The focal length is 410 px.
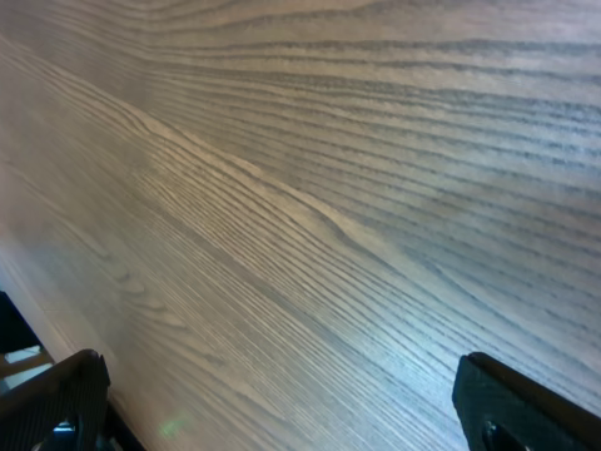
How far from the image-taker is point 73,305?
0.50 metres

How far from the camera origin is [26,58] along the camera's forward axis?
452mm

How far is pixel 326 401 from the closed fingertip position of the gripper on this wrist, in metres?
0.19

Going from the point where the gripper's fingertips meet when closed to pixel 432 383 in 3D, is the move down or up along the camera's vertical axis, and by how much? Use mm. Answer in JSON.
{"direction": "down", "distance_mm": 50}

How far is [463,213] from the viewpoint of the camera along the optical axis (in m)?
0.19

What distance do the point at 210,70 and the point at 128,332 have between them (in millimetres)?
291

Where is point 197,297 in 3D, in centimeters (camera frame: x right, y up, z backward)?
(-8.6, -6.0, -33.4)

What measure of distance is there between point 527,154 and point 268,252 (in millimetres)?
162

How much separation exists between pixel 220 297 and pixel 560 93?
0.25 meters

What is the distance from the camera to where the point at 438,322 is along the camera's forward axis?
21.1 centimetres

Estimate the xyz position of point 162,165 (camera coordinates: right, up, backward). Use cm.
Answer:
(-11.4, 4.9, -32.9)

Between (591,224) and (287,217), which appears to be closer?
(591,224)

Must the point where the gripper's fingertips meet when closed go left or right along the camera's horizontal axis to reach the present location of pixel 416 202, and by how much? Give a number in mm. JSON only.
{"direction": "right", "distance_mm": 62}

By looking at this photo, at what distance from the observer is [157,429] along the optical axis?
42.3 centimetres

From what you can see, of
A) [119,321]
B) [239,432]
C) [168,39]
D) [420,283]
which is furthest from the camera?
[119,321]

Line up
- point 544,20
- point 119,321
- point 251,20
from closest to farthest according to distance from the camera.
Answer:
point 544,20 → point 251,20 → point 119,321

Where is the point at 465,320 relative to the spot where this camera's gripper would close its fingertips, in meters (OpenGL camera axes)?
(0.085, -0.012, -0.108)

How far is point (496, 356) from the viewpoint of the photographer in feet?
0.65

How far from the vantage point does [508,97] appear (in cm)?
17.3

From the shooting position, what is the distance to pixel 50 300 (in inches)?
21.56

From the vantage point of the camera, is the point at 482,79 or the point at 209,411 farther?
the point at 209,411

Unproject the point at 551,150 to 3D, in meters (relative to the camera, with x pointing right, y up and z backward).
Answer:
(0.101, 0.030, -0.168)

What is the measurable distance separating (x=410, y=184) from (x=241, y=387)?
215 millimetres

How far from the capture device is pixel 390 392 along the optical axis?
0.24 meters

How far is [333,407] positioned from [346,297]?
8.0 centimetres

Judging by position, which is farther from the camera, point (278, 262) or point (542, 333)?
point (278, 262)

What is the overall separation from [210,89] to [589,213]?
0.749 ft
